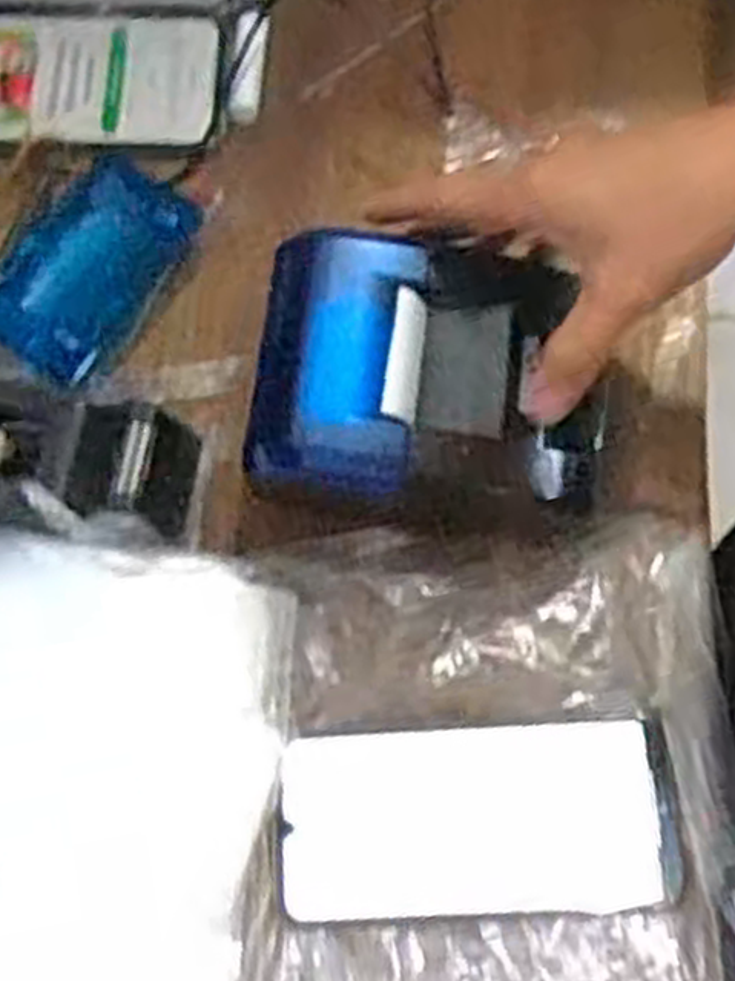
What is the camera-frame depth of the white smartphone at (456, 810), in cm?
51.8
